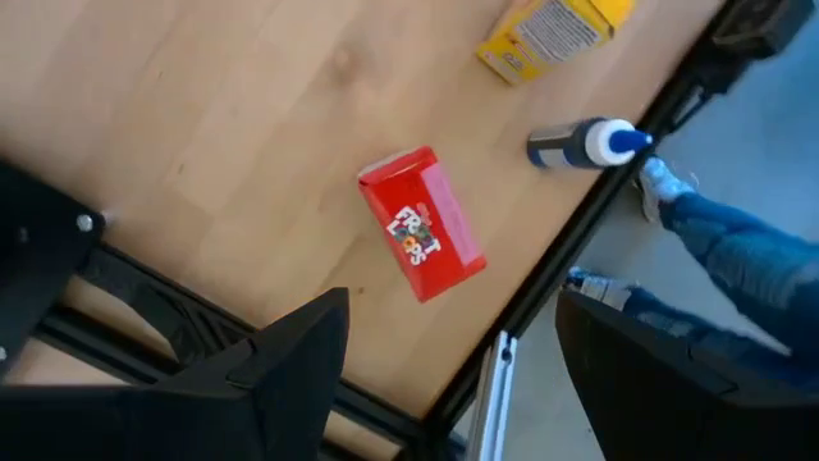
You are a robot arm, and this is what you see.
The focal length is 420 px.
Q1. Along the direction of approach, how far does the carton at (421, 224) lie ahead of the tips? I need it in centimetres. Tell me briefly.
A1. Approximately 10.2 cm.

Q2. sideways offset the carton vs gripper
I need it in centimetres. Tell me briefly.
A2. It's 0.6 cm to the left.

